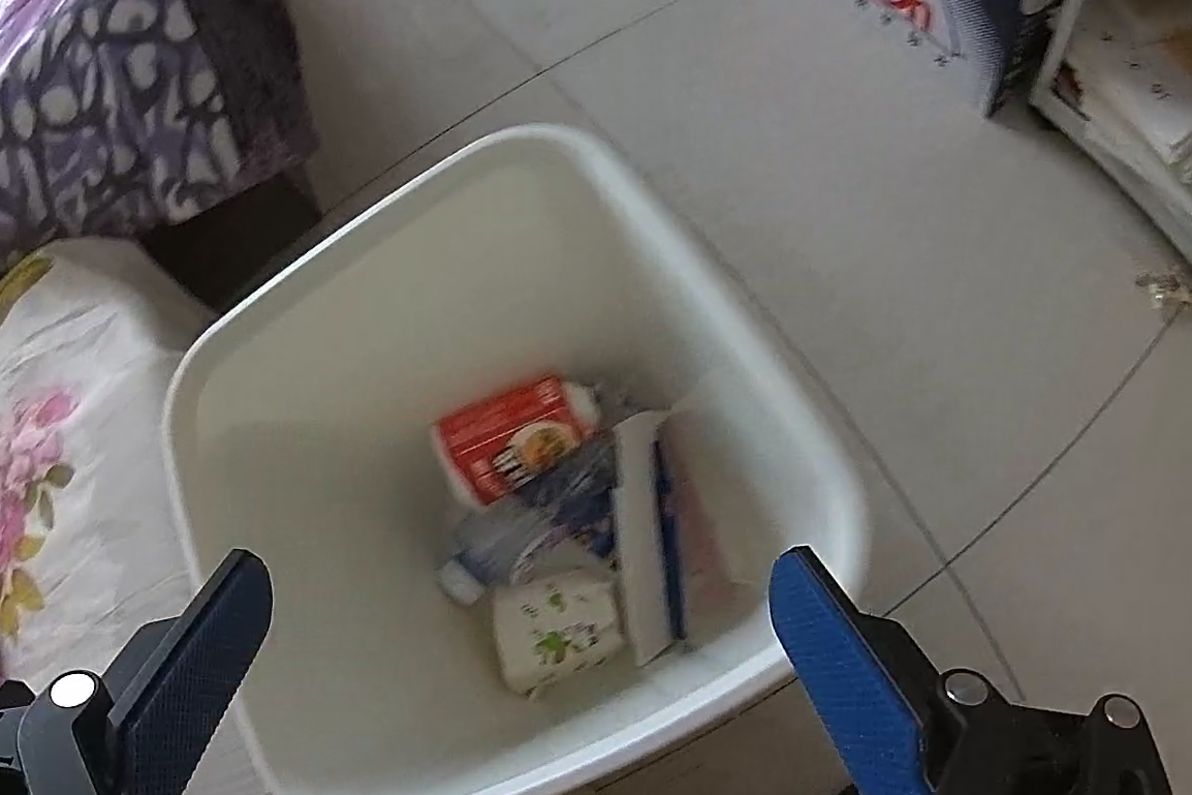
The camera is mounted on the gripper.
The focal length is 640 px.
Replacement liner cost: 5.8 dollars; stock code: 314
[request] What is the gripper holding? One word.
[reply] Nothing
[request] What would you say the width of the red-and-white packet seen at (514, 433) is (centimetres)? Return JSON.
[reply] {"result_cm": 5.6}
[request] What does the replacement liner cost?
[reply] The replacement liner costs 5.8 dollars.
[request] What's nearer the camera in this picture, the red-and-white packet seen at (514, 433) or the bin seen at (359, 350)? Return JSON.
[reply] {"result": "bin"}
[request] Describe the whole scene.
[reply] An open gripper is above a pale, square bin standing on a light tiled floor. Inside are a few items, including a red packet and a white packet with green marks. Patterned fabrics are on the left, and part of a white shelf or rack is at the upper right.
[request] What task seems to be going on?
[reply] Picking up or dropping items in a bin
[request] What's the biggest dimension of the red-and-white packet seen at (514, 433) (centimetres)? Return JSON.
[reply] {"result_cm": 10.1}
